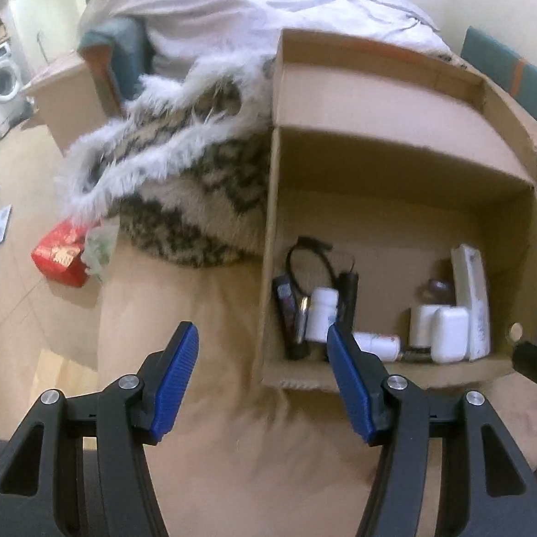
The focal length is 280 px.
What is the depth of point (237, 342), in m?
0.259
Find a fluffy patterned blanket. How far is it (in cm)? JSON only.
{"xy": [183, 179], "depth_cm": 26.6}
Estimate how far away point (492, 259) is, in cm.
26.4
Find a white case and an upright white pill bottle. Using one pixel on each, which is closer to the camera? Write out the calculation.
White case: pixel (449, 334), depth: about 21.4 cm
Upright white pill bottle: pixel (322, 315), depth: about 24.1 cm
Comparison: 21.4 < 24.1
Closer to the camera: white case
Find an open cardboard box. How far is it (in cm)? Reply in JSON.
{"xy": [403, 179], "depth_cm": 24.5}
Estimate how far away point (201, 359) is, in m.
0.250
